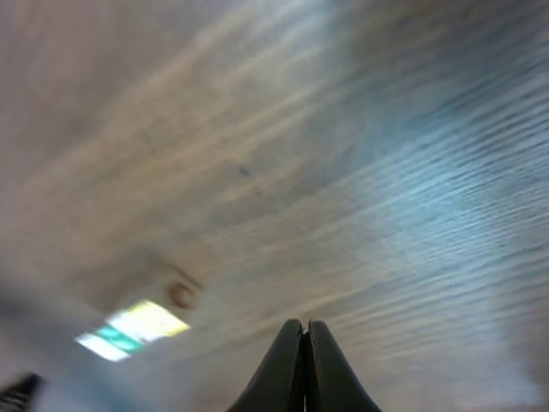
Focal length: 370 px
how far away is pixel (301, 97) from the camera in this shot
About 15.7 centimetres.
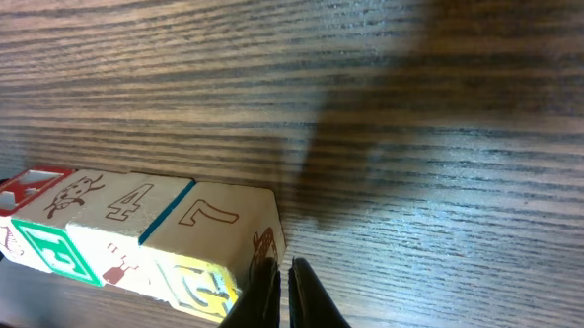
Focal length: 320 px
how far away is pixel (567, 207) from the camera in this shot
About 7.3 centimetres.
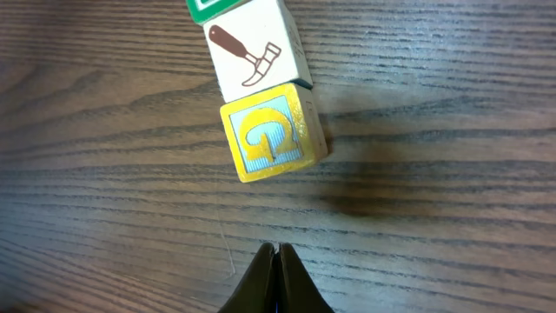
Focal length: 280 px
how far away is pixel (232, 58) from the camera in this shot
About 10.0 centimetres.
